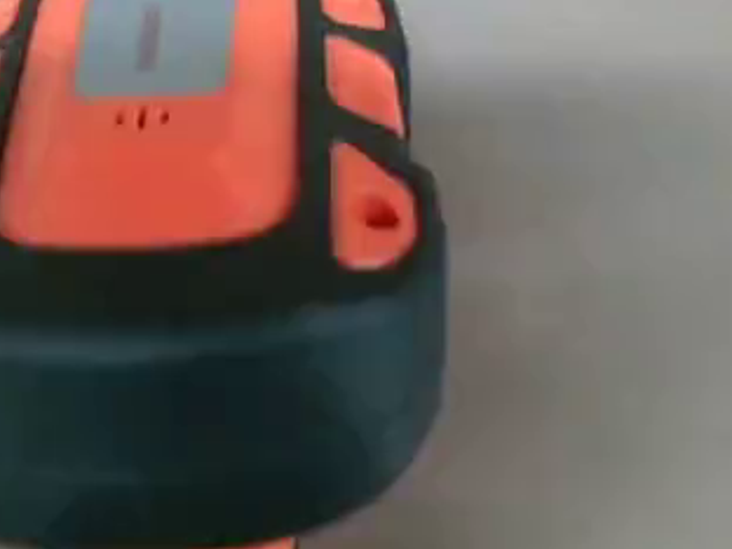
> How far is point (52, 132) from where the picture was taken?
The camera is 9.9cm from point (52, 132).
> What depth does the camera see point (709, 371) at?
19.7cm from the camera.
> depth of point (538, 503)
Looks like 20.4cm.
> depth from camera for point (550, 432)
Estimated at 19.9cm.
> Depth estimate for point (538, 517), please.
Roughly 20.6cm from the viewpoint.
> I want to know how far point (592, 118) is from the camera.
That's 17.8cm.
> Between point (538, 503) and point (550, 432), how far is it?
About 1.8cm apart.
